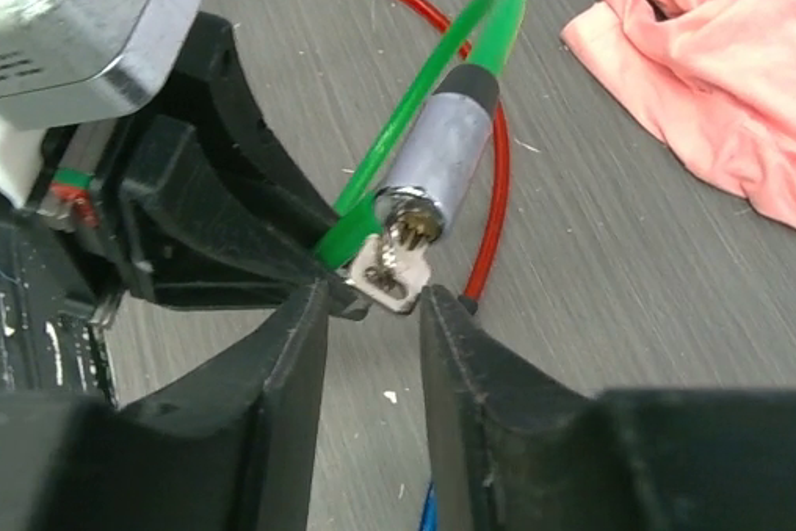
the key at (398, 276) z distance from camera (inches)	5.8
